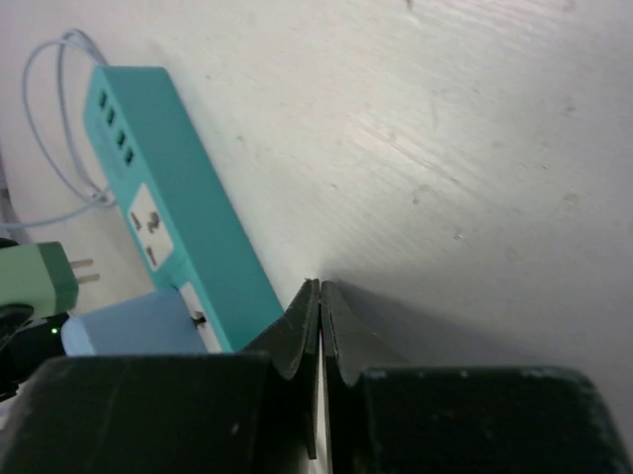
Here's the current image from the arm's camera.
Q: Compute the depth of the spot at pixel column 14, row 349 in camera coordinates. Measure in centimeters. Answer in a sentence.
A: The distance from the camera to the spot at pixel column 14, row 349 is 46.0 centimeters.
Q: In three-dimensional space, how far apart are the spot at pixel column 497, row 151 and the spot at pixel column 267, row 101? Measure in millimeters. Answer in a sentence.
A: The vector from the spot at pixel column 497, row 151 to the spot at pixel column 267, row 101 has a length of 89 millimeters.
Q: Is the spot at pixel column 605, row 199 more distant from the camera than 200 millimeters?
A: no
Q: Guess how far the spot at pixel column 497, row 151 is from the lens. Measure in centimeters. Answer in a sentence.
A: The depth of the spot at pixel column 497, row 151 is 9.7 centimeters.
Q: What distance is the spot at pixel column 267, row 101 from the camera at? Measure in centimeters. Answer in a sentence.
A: The distance between the lens and the spot at pixel column 267, row 101 is 14.8 centimeters.
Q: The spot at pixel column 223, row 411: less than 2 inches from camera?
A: yes
